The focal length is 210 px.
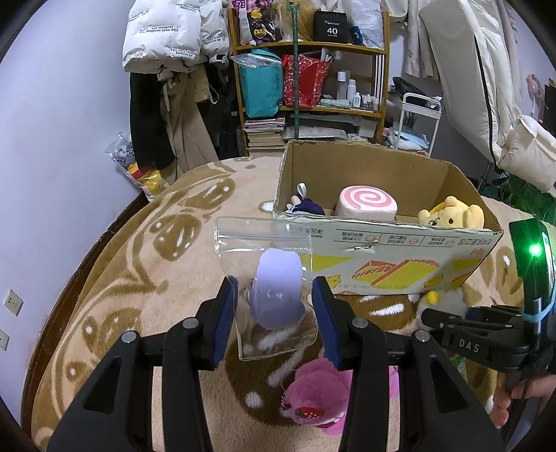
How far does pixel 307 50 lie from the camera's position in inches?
27.64

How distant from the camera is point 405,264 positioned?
167mm

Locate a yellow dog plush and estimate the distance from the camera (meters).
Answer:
(451, 217), 0.187 meters

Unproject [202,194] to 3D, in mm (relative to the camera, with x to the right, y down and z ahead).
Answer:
(-136, -60, 380)

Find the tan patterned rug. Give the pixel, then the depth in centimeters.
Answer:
(138,278), 25.2 centimeters

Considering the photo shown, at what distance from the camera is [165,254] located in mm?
284

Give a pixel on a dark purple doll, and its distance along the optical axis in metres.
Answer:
[306, 206], 0.251 metres

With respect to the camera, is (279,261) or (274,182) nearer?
(279,261)

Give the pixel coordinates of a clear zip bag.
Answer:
(267, 278)

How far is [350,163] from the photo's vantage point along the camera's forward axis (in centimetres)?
25.5

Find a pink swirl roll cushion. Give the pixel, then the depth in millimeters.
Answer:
(366, 203), 241 millimeters

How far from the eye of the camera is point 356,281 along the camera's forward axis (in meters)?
0.193

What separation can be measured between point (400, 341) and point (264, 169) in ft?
1.350

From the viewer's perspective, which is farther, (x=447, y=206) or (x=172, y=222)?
(x=172, y=222)

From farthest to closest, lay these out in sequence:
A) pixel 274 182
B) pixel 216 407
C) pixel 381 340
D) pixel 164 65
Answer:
pixel 164 65, pixel 274 182, pixel 216 407, pixel 381 340

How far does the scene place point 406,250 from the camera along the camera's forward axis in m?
0.153

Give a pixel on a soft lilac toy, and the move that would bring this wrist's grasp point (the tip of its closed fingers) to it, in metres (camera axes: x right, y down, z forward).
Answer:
(278, 292), offset (0.002, -0.003, -0.029)

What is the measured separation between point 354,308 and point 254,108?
36.20 inches

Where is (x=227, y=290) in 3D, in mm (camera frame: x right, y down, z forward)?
(-22, 29, 94)

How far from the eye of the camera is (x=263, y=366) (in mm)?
169

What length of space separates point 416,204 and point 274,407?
1.056 feet

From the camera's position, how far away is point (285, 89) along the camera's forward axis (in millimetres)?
820

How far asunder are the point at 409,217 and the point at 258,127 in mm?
835
